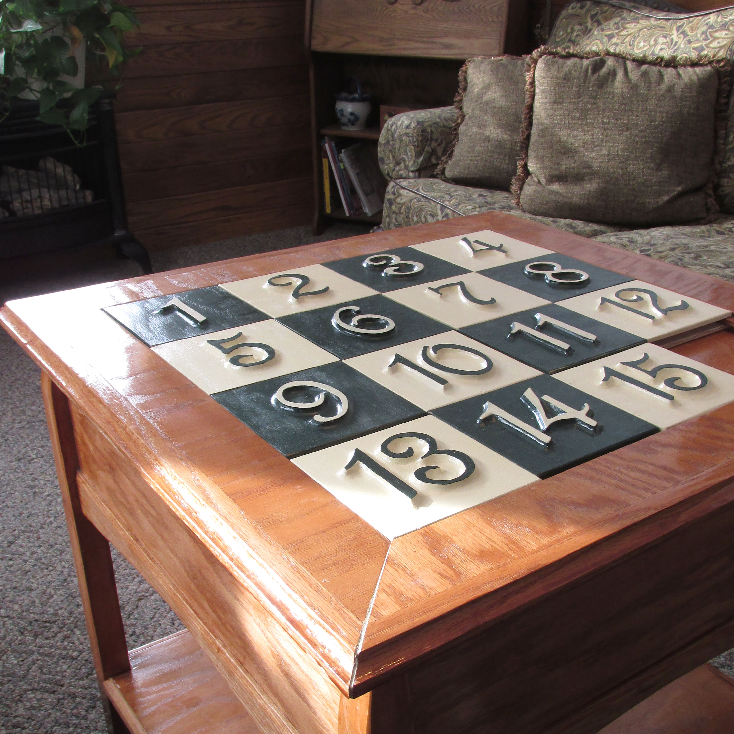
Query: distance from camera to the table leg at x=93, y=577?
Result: roughly 138.4 cm
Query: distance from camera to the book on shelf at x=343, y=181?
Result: roughly 311.2 cm
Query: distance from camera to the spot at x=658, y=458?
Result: roughly 108.1 cm
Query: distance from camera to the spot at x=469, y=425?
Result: roughly 112.3 cm
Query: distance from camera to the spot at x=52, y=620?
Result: roughly 169.0 cm
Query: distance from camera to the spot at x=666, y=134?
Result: roughly 214.0 cm
